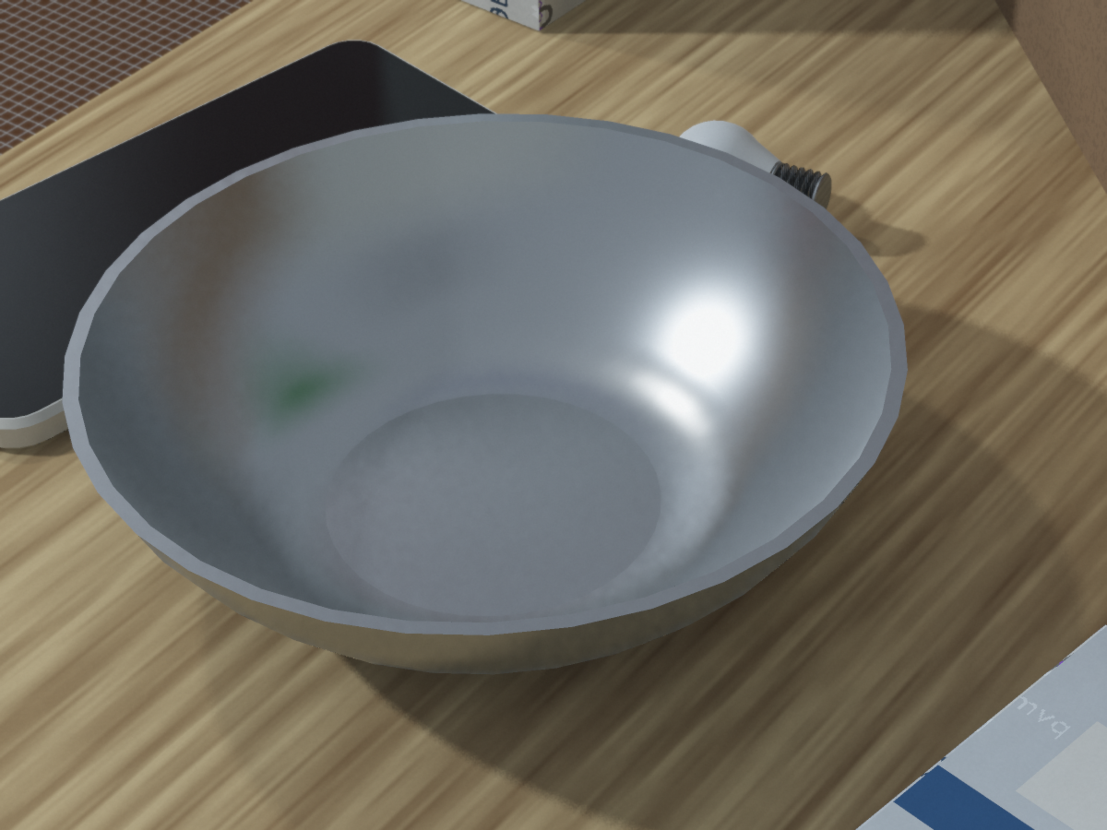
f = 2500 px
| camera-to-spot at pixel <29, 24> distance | 208.6 centimeters. |
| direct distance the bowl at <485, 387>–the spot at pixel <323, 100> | 11.6 centimeters. |
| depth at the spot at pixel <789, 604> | 48.1 centimeters. |
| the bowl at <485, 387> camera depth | 52.8 centimeters. |
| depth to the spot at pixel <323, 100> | 61.0 centimeters. |
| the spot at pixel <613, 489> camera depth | 50.2 centimeters. |
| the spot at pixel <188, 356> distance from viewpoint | 50.6 centimeters. |
